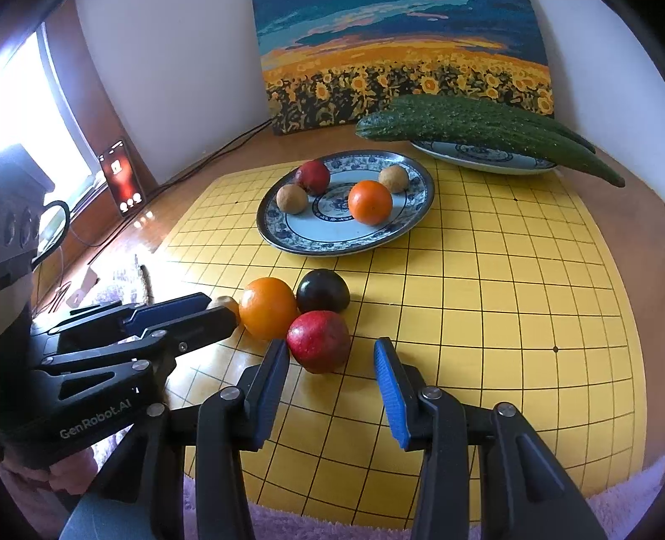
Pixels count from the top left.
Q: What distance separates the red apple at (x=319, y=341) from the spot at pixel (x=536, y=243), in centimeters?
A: 16.6
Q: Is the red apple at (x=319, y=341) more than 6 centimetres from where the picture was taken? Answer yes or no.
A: Yes.
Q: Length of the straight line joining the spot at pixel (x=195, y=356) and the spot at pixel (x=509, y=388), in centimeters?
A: 18.9
